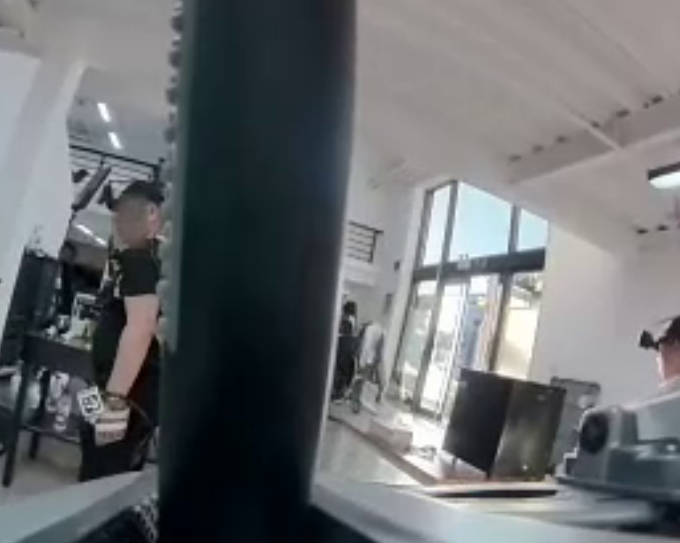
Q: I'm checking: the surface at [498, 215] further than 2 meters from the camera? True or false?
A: True.
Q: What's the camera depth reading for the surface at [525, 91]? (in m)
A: 2.42
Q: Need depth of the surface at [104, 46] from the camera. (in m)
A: 2.08
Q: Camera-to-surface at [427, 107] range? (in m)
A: 2.79
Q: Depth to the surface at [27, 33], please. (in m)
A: 1.87
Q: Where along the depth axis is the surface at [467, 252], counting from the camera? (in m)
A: 5.42
